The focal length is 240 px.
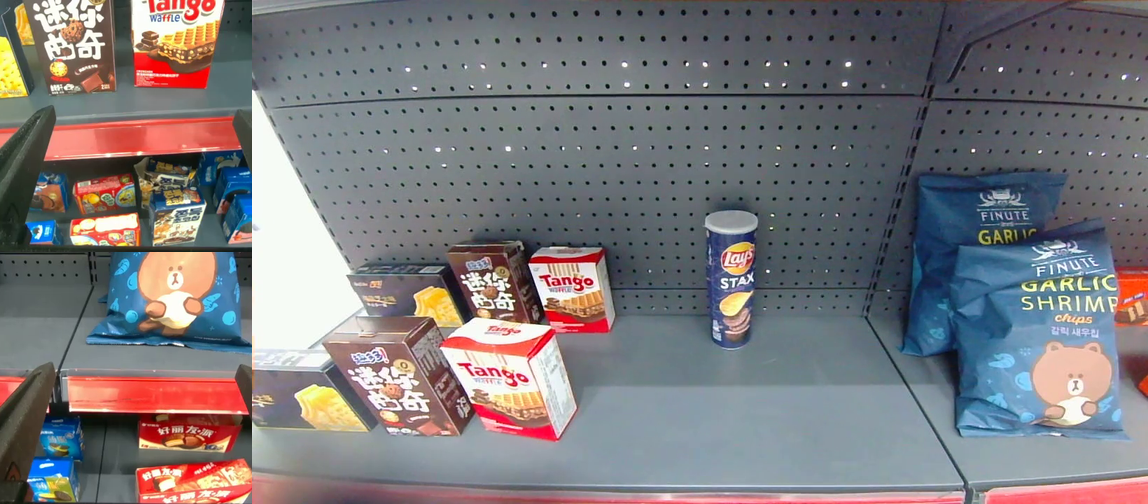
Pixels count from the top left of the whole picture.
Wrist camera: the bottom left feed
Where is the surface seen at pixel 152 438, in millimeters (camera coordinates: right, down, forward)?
(71, 161, 636)

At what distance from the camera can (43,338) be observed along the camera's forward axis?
337mm

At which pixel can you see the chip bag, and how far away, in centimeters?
(171, 295), 29.2 centimeters

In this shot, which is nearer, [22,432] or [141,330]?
[22,432]

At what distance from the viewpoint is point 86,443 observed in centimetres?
67.4

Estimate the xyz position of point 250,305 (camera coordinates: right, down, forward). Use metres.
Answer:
(0.226, -0.131, 0.423)

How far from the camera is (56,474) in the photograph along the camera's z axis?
48.8 cm

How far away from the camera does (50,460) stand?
51.0 cm

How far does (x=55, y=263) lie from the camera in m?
0.485

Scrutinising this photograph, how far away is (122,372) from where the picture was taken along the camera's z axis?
0.277 m

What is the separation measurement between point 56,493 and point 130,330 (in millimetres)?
399

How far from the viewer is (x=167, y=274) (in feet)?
0.940

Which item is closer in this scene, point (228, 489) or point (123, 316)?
point (123, 316)

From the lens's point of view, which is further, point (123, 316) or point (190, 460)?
point (190, 460)

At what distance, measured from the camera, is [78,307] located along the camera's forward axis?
417mm

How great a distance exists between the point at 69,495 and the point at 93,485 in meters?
0.089

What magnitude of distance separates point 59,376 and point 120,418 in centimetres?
46.6

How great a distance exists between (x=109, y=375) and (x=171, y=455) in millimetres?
447
